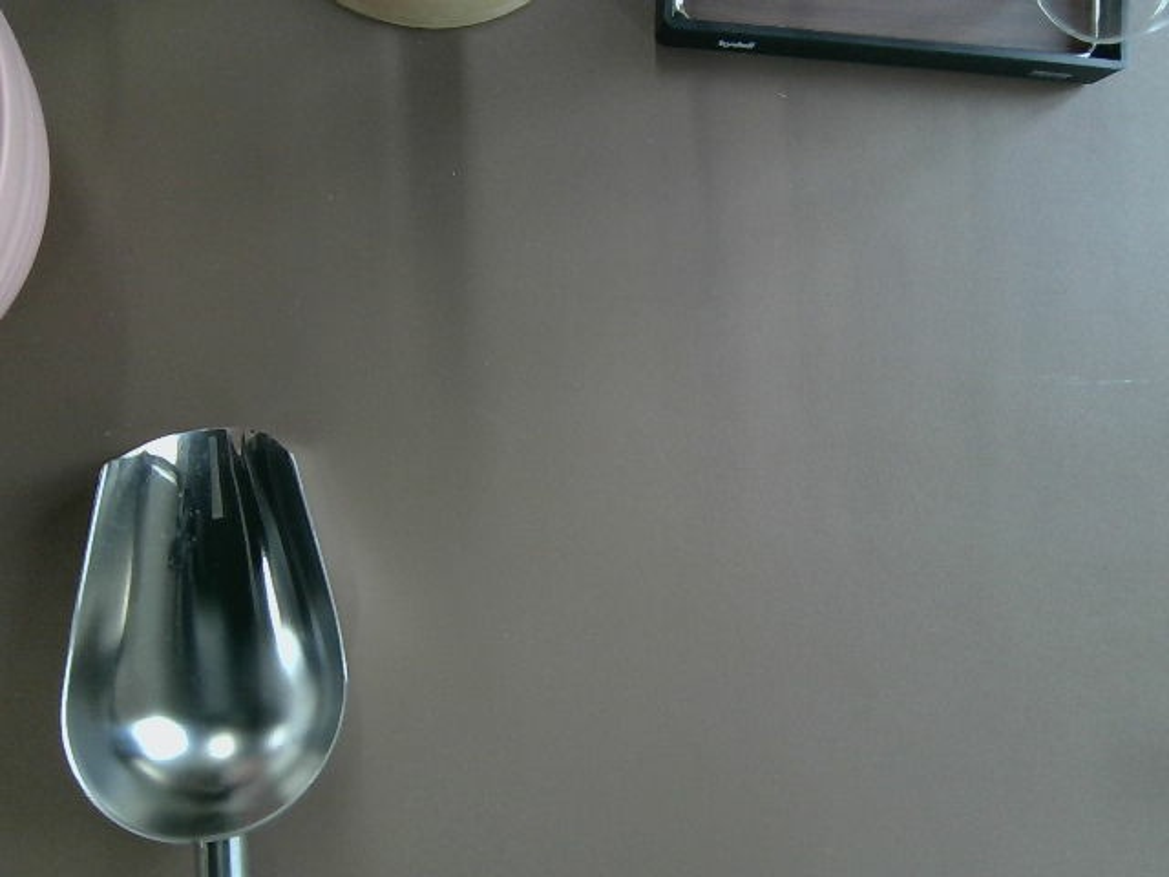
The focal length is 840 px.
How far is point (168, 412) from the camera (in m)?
0.335
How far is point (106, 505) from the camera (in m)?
0.309
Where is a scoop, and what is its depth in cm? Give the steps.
Pixel: (205, 693)
Edge pixels: (182, 841), (241, 430)
Size in the image = sqrt((241 - 182)^2 + (841 - 430)^2) = 415 px
True size ≈ 14.7 cm
Distance = focal length * true size / size in the image = 840 * 14.7 / 415 = 29.8 cm
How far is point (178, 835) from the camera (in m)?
0.291
